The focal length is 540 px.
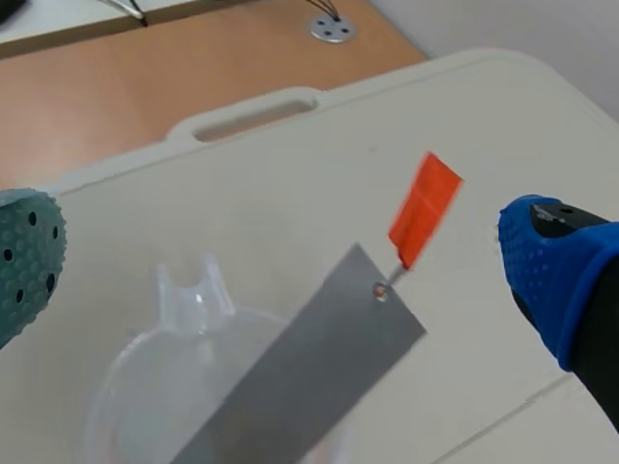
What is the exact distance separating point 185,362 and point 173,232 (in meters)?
0.133

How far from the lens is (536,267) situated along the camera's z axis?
9.9 cm

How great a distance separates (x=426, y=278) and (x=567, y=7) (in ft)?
1.394

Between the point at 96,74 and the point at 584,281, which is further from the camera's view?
the point at 96,74

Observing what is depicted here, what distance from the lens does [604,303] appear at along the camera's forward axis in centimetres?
8.5

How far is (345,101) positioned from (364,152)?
0.056 metres

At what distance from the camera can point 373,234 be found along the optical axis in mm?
362

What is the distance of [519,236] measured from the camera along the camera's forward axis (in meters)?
0.105

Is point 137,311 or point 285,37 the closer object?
point 137,311

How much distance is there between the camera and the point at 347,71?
2.583 feet

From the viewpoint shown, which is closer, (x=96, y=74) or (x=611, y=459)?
(x=611, y=459)

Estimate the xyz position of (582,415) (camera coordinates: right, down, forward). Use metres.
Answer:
(0.154, 0.103, 0.299)

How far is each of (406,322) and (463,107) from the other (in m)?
0.303

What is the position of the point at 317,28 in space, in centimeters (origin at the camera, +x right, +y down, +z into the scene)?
(1.2, -32.8, 84.4)

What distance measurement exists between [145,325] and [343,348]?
0.519 ft

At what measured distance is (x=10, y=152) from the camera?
0.659 metres

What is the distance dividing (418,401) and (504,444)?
50mm

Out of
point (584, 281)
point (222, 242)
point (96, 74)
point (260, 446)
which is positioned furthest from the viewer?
point (96, 74)

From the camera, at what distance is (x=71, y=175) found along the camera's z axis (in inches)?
14.48

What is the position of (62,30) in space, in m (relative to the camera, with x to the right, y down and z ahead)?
(-0.366, -0.298, 0.786)

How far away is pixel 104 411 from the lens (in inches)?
8.02

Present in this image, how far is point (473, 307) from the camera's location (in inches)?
13.19

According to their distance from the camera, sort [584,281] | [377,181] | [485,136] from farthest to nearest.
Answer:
[485,136] → [377,181] → [584,281]
